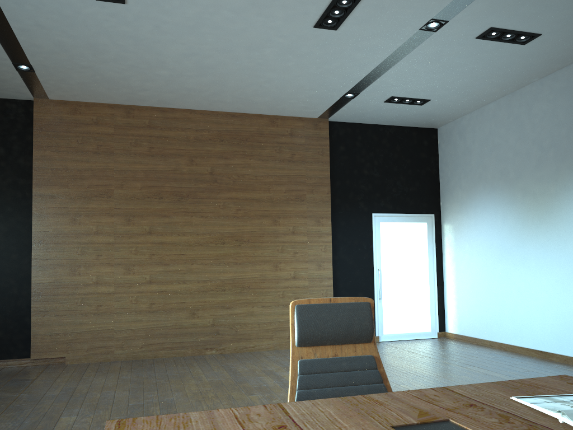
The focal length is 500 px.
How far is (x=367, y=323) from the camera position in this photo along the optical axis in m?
2.23

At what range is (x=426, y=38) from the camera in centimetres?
538

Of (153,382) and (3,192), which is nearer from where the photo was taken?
(153,382)

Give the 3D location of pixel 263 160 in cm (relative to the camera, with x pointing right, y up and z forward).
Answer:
(-37, 122, 784)

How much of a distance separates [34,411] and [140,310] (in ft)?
8.83

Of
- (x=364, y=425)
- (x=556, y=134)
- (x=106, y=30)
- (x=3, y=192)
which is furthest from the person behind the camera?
(x=3, y=192)

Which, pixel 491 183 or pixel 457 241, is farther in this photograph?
pixel 457 241

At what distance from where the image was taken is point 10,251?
22.4ft

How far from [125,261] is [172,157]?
5.55 feet

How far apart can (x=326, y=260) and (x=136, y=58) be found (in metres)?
4.11

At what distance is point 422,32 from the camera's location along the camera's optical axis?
5.25m

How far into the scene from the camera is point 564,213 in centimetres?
625

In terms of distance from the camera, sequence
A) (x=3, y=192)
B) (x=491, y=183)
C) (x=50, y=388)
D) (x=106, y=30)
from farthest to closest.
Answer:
(x=491, y=183)
(x=3, y=192)
(x=50, y=388)
(x=106, y=30)

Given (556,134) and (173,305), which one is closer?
(556,134)

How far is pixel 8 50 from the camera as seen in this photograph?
215 inches

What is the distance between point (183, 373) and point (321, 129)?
14.5 ft

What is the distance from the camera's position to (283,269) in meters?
7.82

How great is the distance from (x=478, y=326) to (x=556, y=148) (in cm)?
297

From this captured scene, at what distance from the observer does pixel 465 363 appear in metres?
6.37

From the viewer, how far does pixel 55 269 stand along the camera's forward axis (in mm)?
6887

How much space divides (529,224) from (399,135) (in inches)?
111

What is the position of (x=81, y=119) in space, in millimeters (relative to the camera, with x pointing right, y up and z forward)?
(-2936, 1699, 7116)

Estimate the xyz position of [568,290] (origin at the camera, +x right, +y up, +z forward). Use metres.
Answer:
(3.52, -0.66, 6.18)
